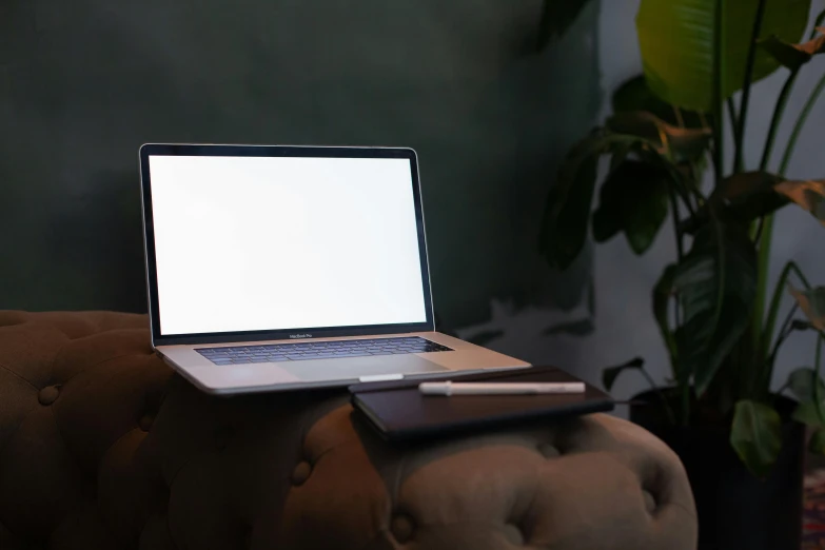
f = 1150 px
Measured along its longest side, the white stylus pen at [498, 388] is about 0.15 metres.
The direct distance between the white stylus pen at [498, 388] and the screen bezel at [276, 152] works out to 0.47 metres.
The length of the laptop keyboard is about 0.27 metres.
